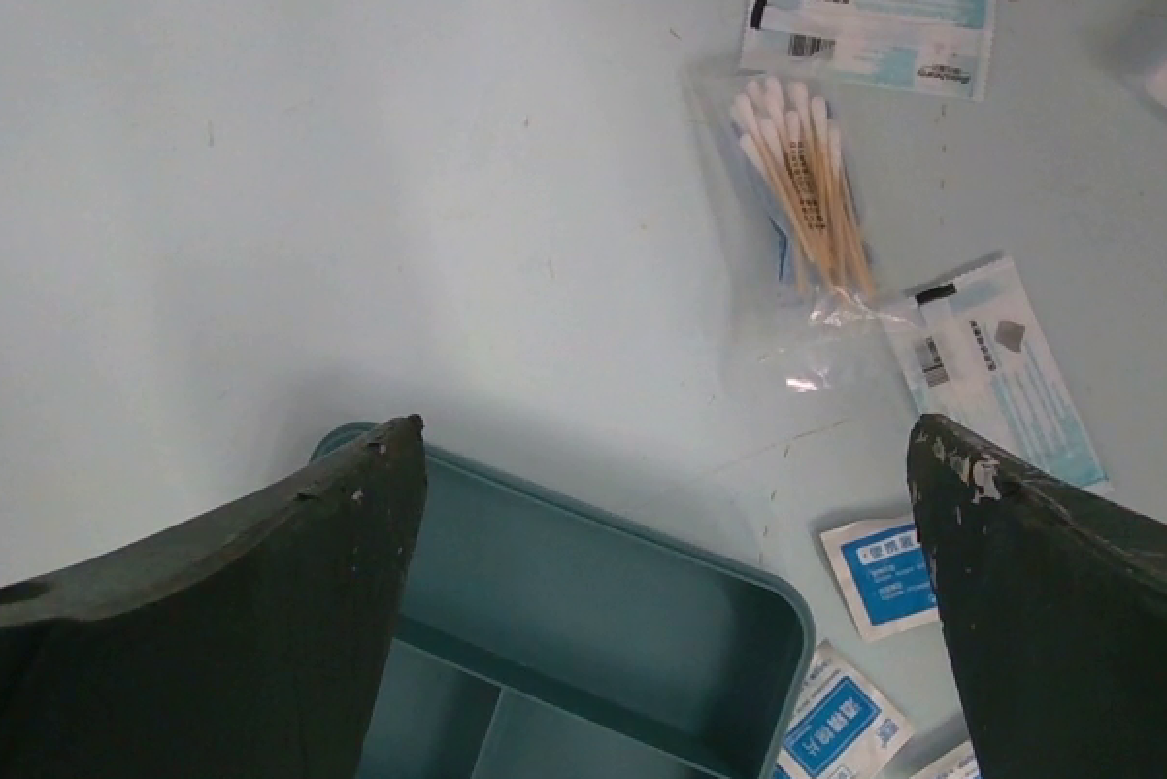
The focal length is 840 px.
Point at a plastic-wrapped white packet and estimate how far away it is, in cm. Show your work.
Pixel: (874, 552)
Opposite edges: (864, 522), (898, 631)
Size in pixels = √((898 − 864)² + (631 − 522)²) = 114 px
Real size ≈ 4.6 cm
Depth = focal length × real size ÷ size in pixels = 840 × 4.6 ÷ 114 = 33.9 cm
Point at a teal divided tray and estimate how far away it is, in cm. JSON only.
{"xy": [600, 659], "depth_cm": 34.8}
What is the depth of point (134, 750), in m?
0.069
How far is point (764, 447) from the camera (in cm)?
35.0
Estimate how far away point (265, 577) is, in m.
0.091
